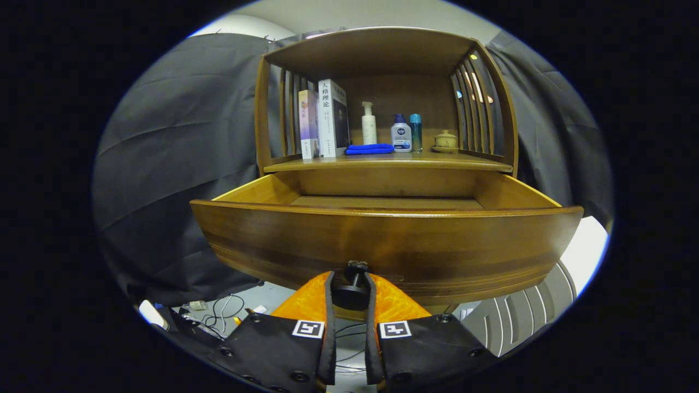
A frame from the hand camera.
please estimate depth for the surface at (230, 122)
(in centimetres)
69.2 centimetres
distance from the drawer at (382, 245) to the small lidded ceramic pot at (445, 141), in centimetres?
48.0 centimetres
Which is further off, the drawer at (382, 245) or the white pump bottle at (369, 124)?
the white pump bottle
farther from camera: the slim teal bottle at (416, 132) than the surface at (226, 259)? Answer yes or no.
yes
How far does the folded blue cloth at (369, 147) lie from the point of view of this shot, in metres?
0.482 metres
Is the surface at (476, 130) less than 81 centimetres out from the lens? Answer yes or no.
yes
